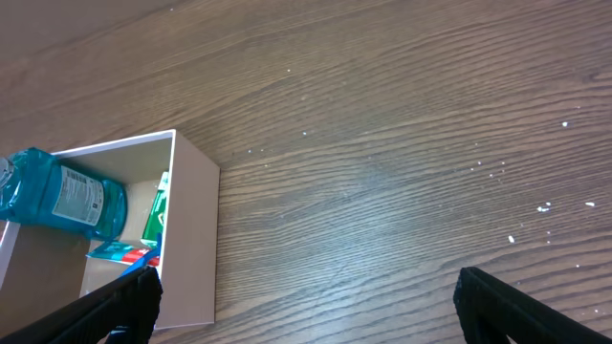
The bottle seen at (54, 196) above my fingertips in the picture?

Yes.

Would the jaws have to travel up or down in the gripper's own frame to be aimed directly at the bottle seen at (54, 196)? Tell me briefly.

You'd move down.

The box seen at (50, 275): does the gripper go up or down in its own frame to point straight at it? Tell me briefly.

The gripper should go down.

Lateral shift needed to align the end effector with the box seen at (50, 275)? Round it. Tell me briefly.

About 29 centimetres left.

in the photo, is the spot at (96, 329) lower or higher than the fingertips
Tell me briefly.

The spot at (96, 329) is lower in the photo.

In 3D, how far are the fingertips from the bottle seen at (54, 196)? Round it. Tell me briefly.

I estimate 35 centimetres.

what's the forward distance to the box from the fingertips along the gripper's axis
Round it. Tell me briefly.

Approx. 19 centimetres.

